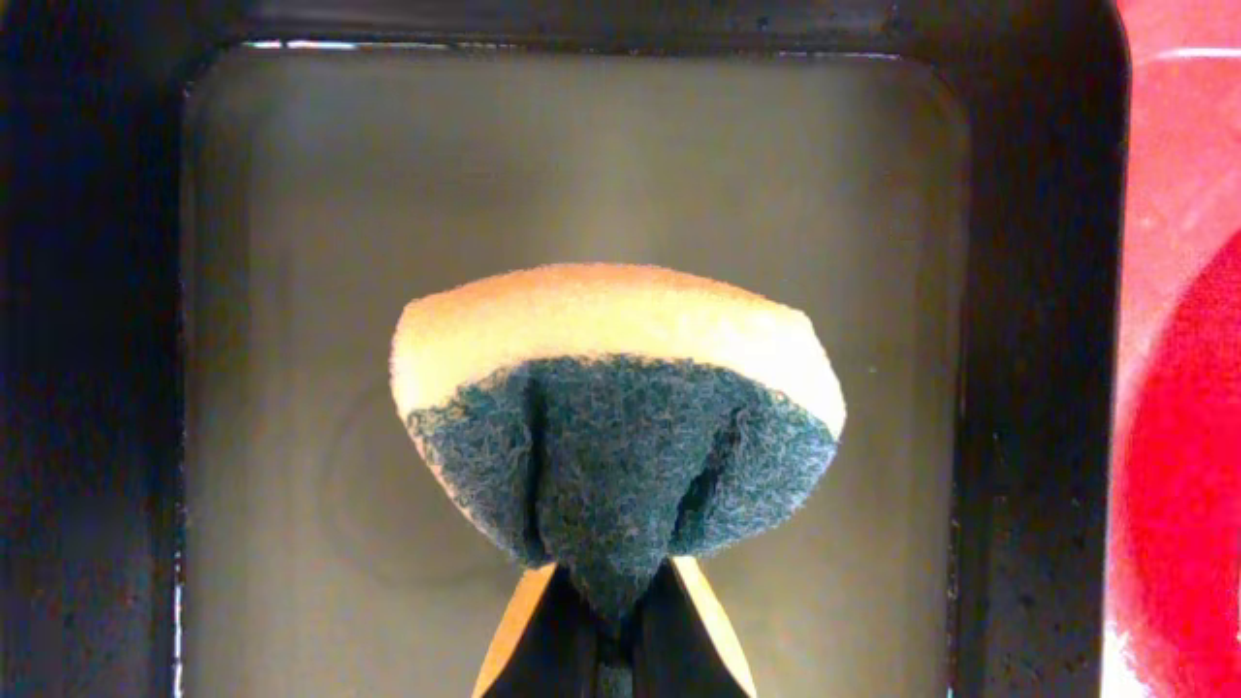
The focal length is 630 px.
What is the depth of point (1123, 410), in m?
0.14
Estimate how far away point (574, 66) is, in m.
0.14
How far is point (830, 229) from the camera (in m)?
0.14
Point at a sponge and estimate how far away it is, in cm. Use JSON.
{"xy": [617, 398], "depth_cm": 6.8}
